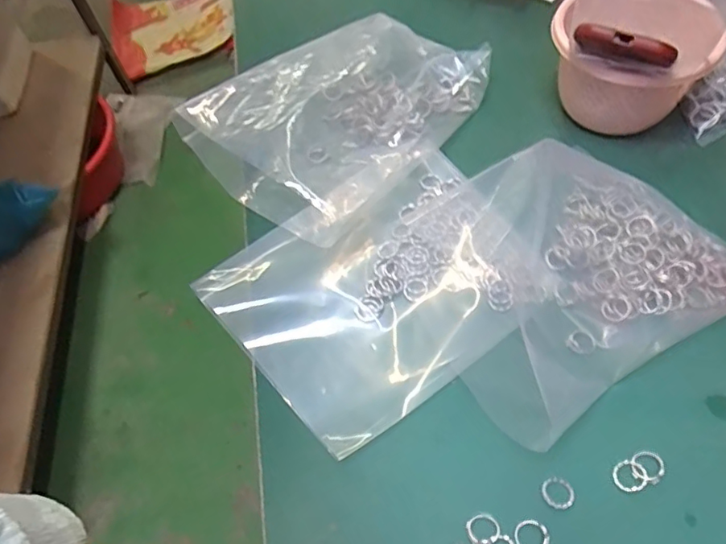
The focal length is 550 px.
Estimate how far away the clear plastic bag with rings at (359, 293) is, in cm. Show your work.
Opposite edges: (255, 367), (487, 201)
Actual span ≈ 24.3 cm
Span in pixels = √((487 − 255)² + (367 − 201)²) = 285 px
Depth = focal length × actual span ÷ span in pixels = 550 × 24.3 ÷ 285 = 46.9 cm
